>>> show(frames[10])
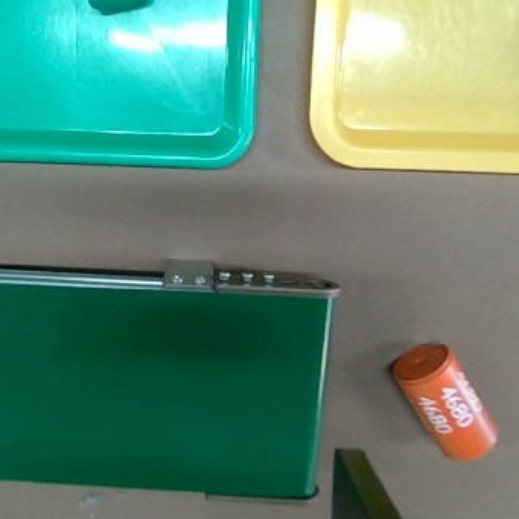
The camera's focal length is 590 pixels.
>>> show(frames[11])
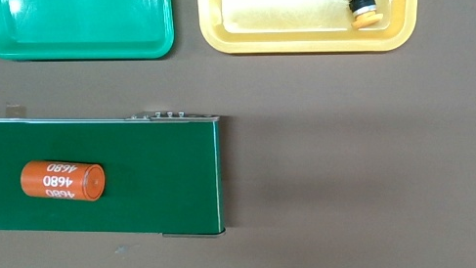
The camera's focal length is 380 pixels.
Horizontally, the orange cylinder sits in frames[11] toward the left.
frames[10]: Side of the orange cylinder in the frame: right.
